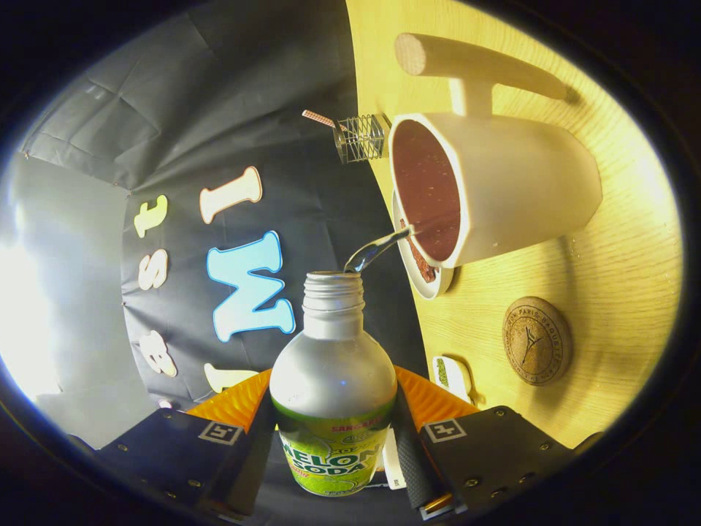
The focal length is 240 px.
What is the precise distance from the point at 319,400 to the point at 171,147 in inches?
43.99

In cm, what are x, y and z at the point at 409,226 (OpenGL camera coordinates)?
(3.2, 2.2, -12.6)

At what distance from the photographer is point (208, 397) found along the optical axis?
60.2cm

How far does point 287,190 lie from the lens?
690 millimetres

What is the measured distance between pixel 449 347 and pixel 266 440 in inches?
11.99

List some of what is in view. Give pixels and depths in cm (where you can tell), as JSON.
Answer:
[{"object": "small saucer", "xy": [426, 273], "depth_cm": 32.3}, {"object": "round cork coaster", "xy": [536, 341]}, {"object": "bottle", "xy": [332, 386], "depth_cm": 8.5}, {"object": "cup", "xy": [503, 190], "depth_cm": 5.8}]

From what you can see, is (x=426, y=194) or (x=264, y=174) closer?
(x=426, y=194)

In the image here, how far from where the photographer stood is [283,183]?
0.698 metres

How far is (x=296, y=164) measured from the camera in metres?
0.705

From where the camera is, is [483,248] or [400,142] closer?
[483,248]

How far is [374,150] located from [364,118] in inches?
2.89

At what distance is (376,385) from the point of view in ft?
0.297

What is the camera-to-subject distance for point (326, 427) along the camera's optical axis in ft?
0.261

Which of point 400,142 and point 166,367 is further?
point 166,367

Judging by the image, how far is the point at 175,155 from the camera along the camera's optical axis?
2.353 ft

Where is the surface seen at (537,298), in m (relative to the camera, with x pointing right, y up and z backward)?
(0.135, -0.027, -0.132)

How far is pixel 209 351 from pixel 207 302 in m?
0.189

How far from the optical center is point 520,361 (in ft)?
0.487
